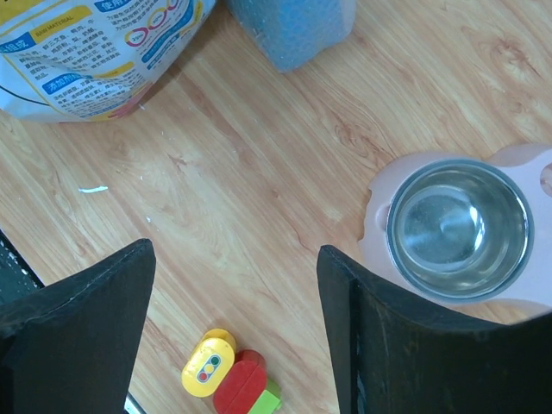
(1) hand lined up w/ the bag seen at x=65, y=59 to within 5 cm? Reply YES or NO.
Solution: NO.
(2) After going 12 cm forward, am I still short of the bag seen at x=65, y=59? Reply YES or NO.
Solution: YES.
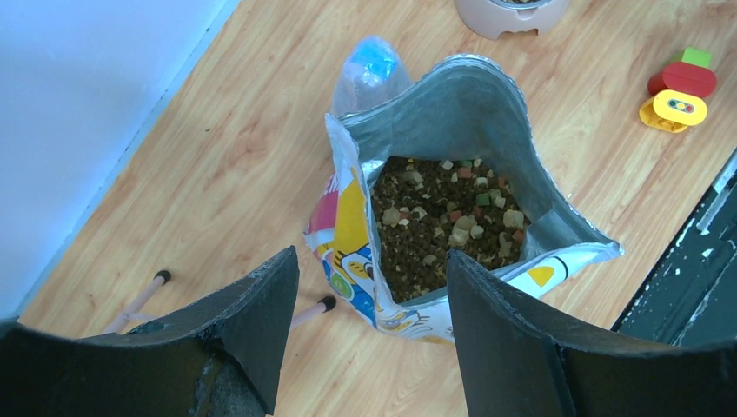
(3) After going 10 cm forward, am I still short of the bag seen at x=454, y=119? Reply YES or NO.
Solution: YES.
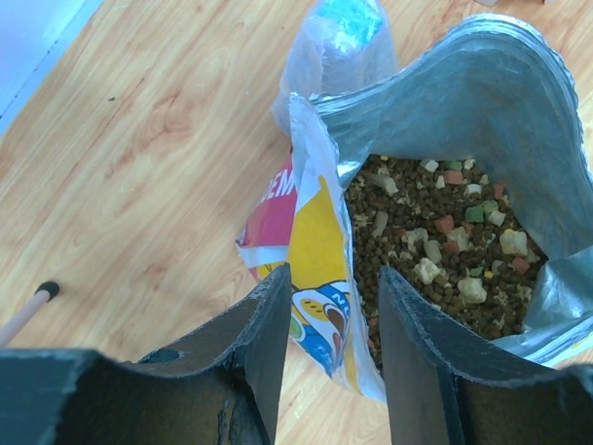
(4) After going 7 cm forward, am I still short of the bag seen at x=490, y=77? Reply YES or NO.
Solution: YES.
